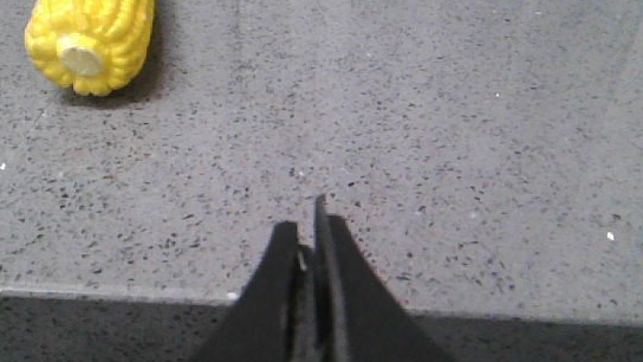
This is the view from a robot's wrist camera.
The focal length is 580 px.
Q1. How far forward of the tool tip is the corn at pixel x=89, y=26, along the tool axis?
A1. Approx. 14.5 cm.

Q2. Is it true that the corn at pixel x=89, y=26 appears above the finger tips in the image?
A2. Yes.

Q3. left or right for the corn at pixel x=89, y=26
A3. Pretty sure it's left.

